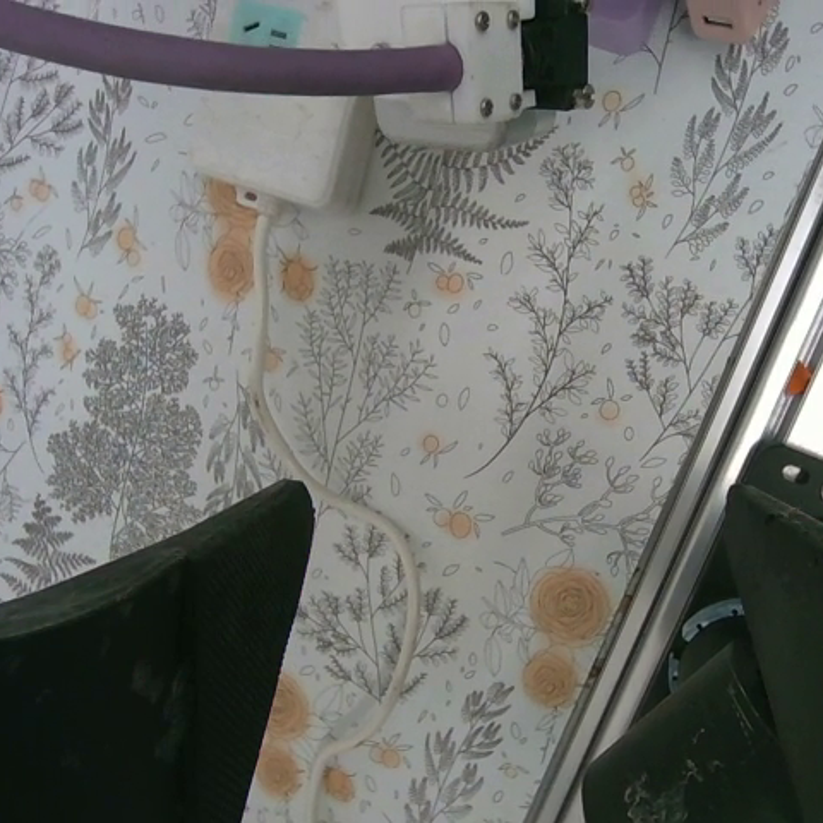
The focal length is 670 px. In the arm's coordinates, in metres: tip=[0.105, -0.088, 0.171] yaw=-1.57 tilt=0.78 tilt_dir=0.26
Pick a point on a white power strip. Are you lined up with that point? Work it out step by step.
White power strip: pixel (285, 139)
Spot straight below the gripper: (609, 410)
Offset right in the image ≈ -0.142 m
Offset up in the image ≈ 0.122 m
Image right, in the arm's axes = (cos(yaw), sin(yaw)) = (cos(-1.57), sin(-1.57)) = (0.001, -1.000)
Image up, in the arm's axes = (-sin(yaw), cos(yaw)) = (1.000, 0.001)
Move = offset right · image right + offset up · image up = -0.142 · (0.001, -1.000) + 0.122 · (1.000, 0.001) = (0.122, 0.142) m
New position = tip + move = (0.105, -0.088) + (0.122, 0.142) = (0.227, 0.054) m
Length of the move = √(0.122² + 0.142²) = 0.187 m
Lined up (within 0.02 m)? 0.187 ≥ 0.02, so no
